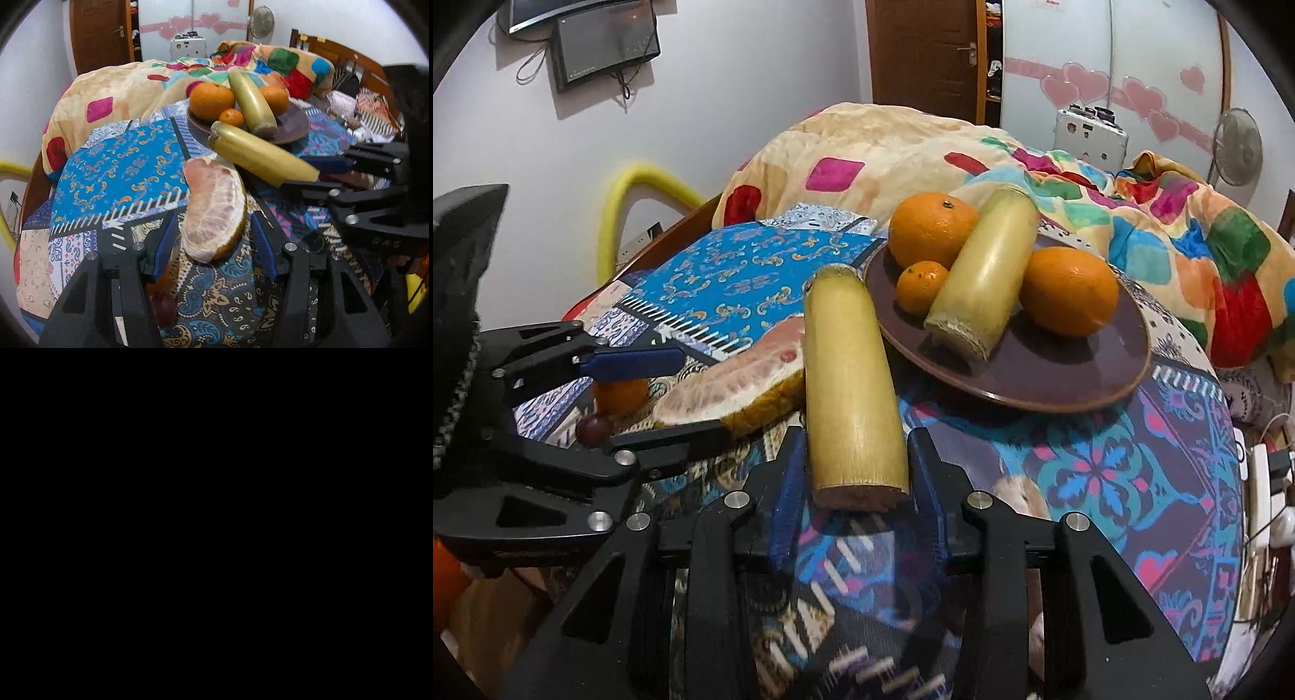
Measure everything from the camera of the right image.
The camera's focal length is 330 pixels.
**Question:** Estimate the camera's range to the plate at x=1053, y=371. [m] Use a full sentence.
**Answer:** The plate at x=1053, y=371 is at a depth of 0.16 m.

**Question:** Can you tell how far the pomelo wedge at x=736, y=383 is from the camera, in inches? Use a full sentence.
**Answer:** The depth of the pomelo wedge at x=736, y=383 is 6 in.

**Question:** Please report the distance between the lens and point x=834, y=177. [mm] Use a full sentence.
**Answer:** Point x=834, y=177 is at a depth of 489 mm.

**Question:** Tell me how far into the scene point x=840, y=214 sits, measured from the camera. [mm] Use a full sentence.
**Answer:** The distance from the camera to point x=840, y=214 is 422 mm.

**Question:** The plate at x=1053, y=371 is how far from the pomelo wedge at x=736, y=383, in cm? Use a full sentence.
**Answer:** The straight-line distance between the pomelo wedge at x=736, y=383 and the plate at x=1053, y=371 is 16 cm.

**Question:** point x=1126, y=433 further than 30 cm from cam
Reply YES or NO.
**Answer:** NO

